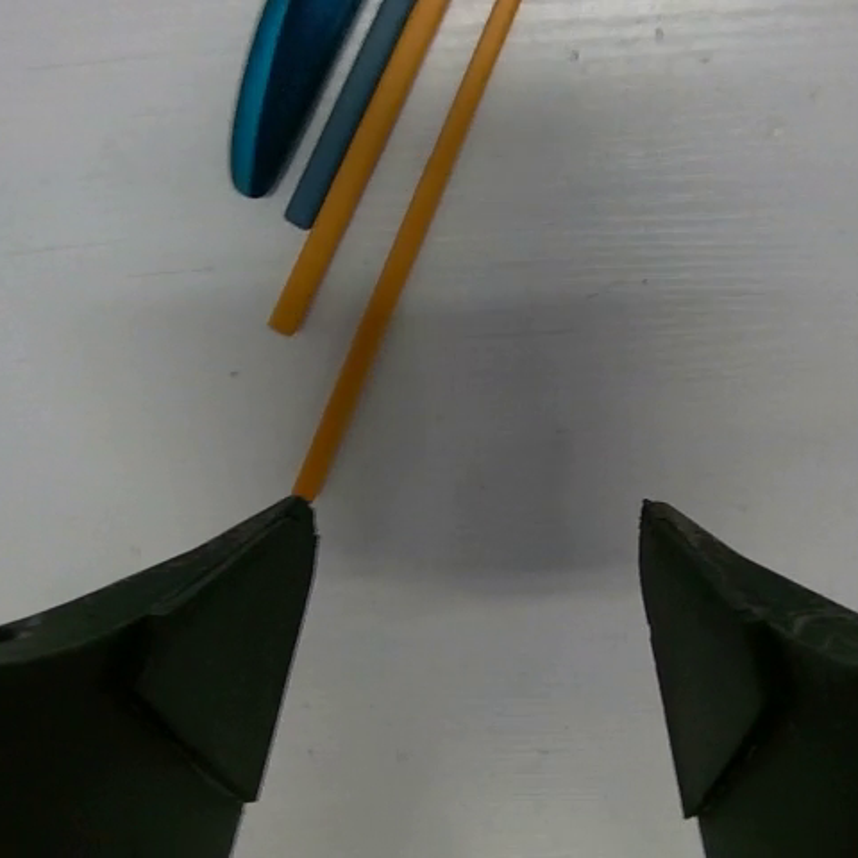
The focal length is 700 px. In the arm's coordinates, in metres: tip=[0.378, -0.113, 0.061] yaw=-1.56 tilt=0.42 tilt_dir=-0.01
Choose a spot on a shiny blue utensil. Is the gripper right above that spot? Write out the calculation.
Shiny blue utensil: pixel (301, 34)
Where the gripper would land: (479, 413)
Offset right in the image ≈ -0.036 m
Offset up in the image ≈ 0.091 m
Image right, in the arm's axes = (cos(yaw), sin(yaw)) = (cos(-1.56), sin(-1.56)) = (0.011, -1.000)
Image up, in the arm's axes = (-sin(yaw), cos(yaw)) = (1.000, 0.011)
Move = offset right × image right + offset up × image up = -0.036 × (0.011, -1.000) + 0.091 × (1.000, 0.011) = (0.091, 0.037) m
Target = tip + move = (0.378, -0.113) + (0.091, 0.037) = (0.469, -0.076) m
Length of the move = √(0.091² + 0.037²) = 0.098 m
Lined up (within 0.02 m)? 0.098 ≥ 0.02, so no
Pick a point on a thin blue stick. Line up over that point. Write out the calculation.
Thin blue stick: pixel (317, 168)
Where the gripper would land: (479, 413)
Offset right in the image ≈ -0.037 m
Offset up in the image ≈ 0.064 m
Image right, in the arm's axes = (cos(yaw), sin(yaw)) = (cos(-1.56), sin(-1.56)) = (0.011, -1.000)
Image up, in the arm's axes = (-sin(yaw), cos(yaw)) = (1.000, 0.011)
Move = offset right × image right + offset up × image up = -0.037 × (0.011, -1.000) + 0.064 × (1.000, 0.011) = (0.064, 0.038) m
Target = tip + move = (0.378, -0.113) + (0.064, 0.038) = (0.442, -0.075) m
Length of the move = √(0.064² + 0.038²) = 0.074 m
Lined up already (within 0.02 m)? 0.074 ≥ 0.02, so no
